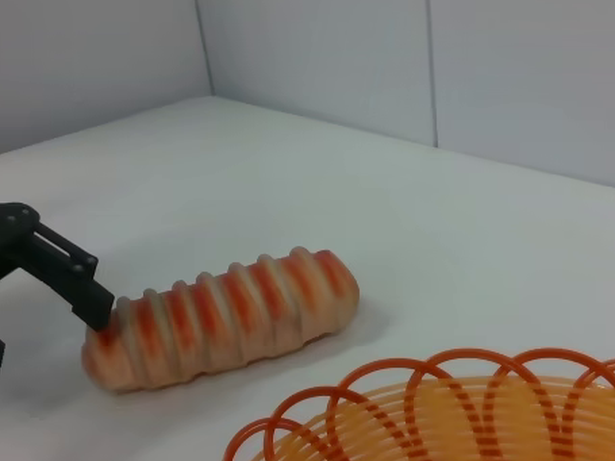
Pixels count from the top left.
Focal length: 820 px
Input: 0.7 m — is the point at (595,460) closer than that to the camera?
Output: yep
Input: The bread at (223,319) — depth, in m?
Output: 0.411 m
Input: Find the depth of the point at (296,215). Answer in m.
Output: 0.623 m
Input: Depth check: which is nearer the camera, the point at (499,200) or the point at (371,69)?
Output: the point at (499,200)
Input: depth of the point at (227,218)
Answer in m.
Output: 0.638 m
